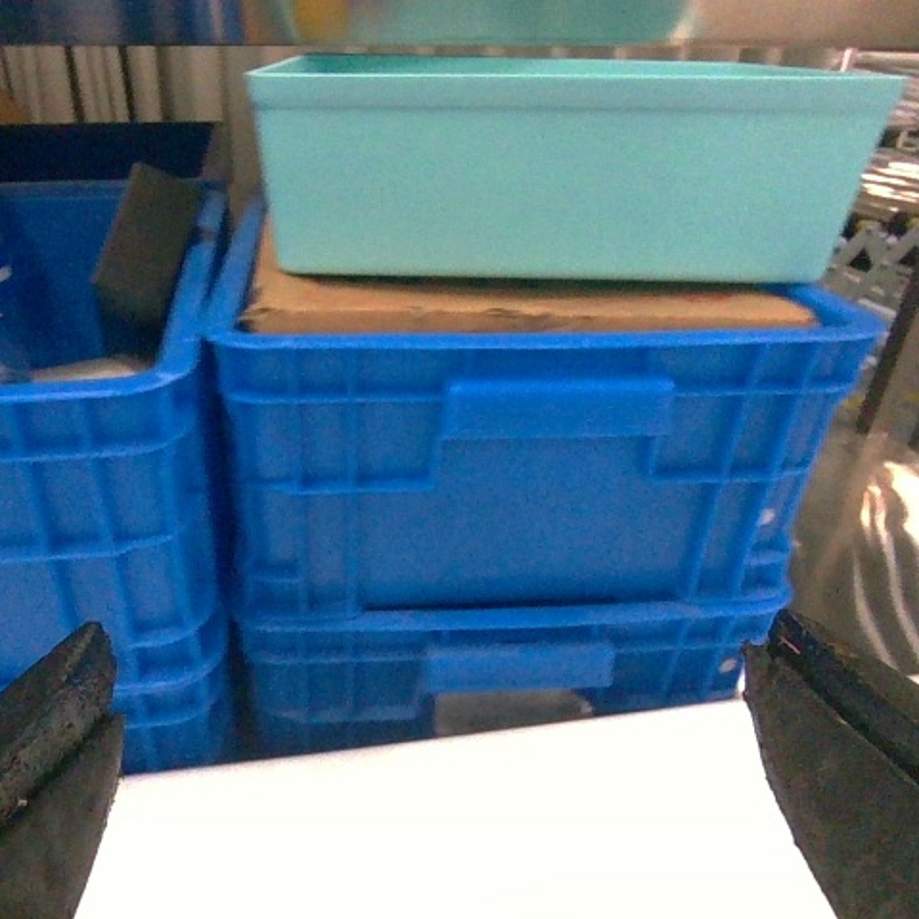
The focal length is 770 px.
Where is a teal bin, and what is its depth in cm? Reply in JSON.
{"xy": [475, 167], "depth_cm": 38.0}
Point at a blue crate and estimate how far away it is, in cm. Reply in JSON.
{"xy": [625, 468], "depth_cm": 37.7}
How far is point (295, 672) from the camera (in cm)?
42.4
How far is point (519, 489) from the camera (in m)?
0.378
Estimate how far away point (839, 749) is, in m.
0.083
